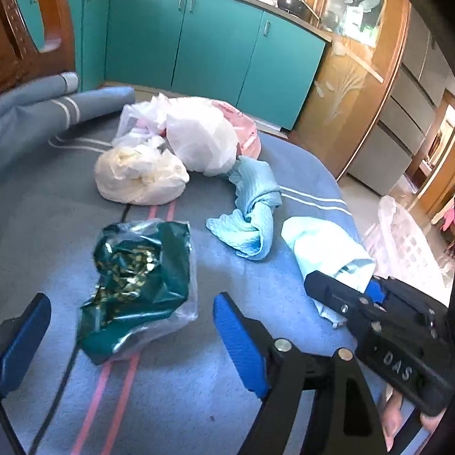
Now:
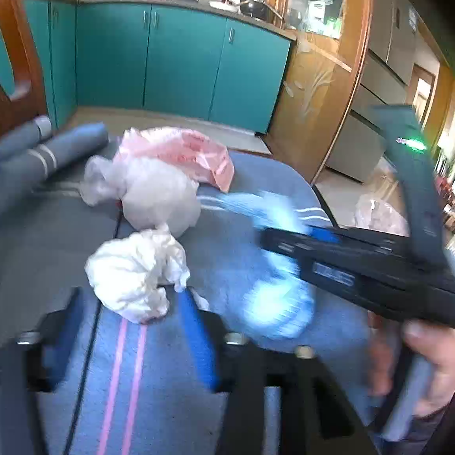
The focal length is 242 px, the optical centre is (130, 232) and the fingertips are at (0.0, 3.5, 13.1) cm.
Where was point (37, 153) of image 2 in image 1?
[60, 103]
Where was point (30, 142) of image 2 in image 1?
[55, 92]
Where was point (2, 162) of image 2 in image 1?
[23, 107]
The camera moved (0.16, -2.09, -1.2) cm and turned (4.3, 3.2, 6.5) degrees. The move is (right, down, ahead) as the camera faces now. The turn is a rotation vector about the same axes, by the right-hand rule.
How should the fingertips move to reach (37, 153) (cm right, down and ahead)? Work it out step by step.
Same point in image 1: (60, 103)
Lens distortion: too large to triangulate
Depth by eye ~ 21.1 cm
Right of the camera ~ -9.0 cm
Down from the camera ~ -7.6 cm
From the fingertips = (right, down, depth) - fingertips = (-9.0, -7.6, 21.1) - (0.0, 3.5, 13.1) = (-9.0, -11.1, 8.0) cm
Is that point where the fingertips would close? no
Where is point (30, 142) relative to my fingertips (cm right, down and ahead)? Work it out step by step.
Same point in image 1: (55, 92)
Lens distortion: too large to triangulate
Depth by eye ~ 21.4 cm
Right of the camera ~ -10.0 cm
Down from the camera ~ -9.0 cm
From the fingertips = (right, down, depth) - fingertips = (-10.0, -9.0, 21.4) - (0.0, 3.5, 13.1) = (-10.0, -12.5, 8.3) cm
Is that point where the fingertips would close? no
